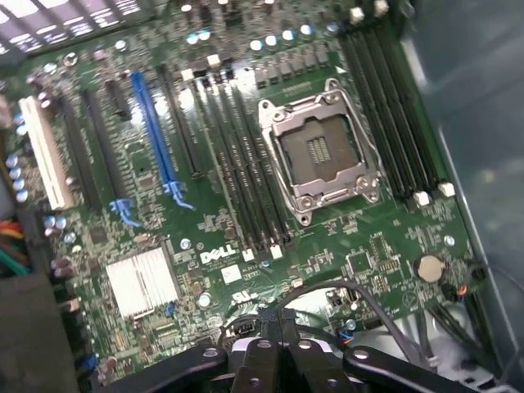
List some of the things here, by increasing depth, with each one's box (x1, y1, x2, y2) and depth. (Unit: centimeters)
- black cable: [296, 324, 346, 352]; 22.5 cm
- silver heatsink: [106, 248, 178, 318]; 23.7 cm
- green motherboard: [5, 1, 473, 380]; 25.0 cm
- silver CPU socket: [259, 79, 381, 226]; 25.0 cm
- black cable: [429, 309, 499, 376]; 25.6 cm
- black cable: [434, 305, 478, 346]; 25.8 cm
- black cable: [414, 311, 434, 359]; 26.1 cm
- black cable: [463, 293, 495, 357]; 26.3 cm

